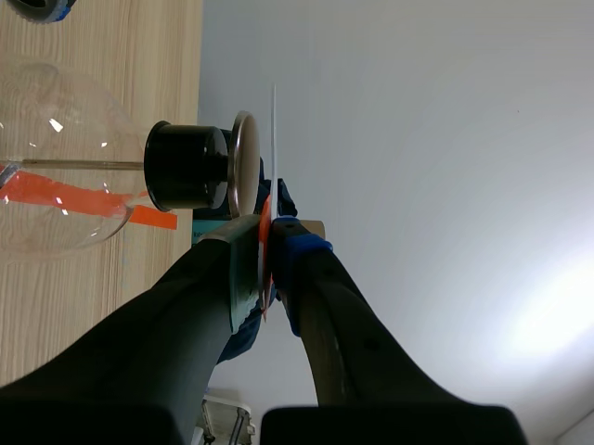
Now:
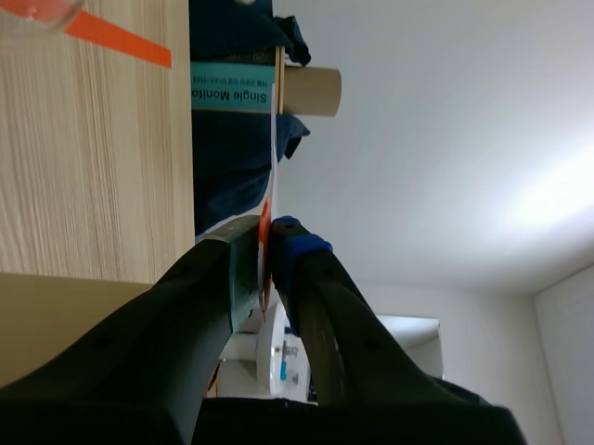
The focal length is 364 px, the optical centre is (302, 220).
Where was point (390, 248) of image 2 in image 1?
hidden
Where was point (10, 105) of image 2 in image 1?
[47, 277]
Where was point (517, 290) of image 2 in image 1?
[537, 434]
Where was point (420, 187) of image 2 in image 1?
[412, 322]
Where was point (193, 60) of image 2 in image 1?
[194, 220]
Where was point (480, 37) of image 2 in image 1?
[443, 187]
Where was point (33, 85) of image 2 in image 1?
[67, 259]
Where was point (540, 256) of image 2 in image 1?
[550, 391]
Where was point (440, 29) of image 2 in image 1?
[408, 182]
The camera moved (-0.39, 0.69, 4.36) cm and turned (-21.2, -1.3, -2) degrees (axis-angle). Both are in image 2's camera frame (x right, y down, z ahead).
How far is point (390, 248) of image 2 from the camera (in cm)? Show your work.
In image 1: hidden, so can't triangulate
Depth ≈ 201.3 cm
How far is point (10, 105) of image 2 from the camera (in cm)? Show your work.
In image 1: (47, 277)
Lens distortion: too large to triangulate
Depth ≈ 20.4 cm
